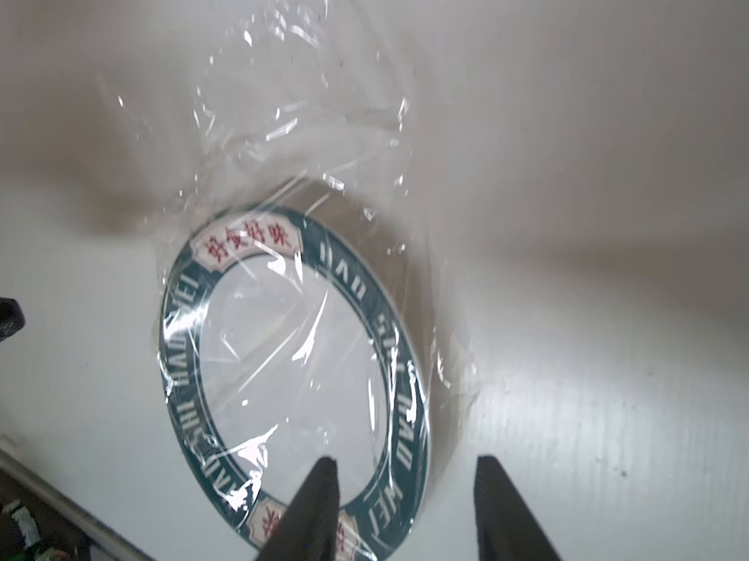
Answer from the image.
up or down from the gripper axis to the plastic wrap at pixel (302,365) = Down.
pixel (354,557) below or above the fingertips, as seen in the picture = Below.
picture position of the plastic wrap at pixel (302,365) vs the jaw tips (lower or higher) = Higher.
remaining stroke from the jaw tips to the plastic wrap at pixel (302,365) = 9.5 cm.
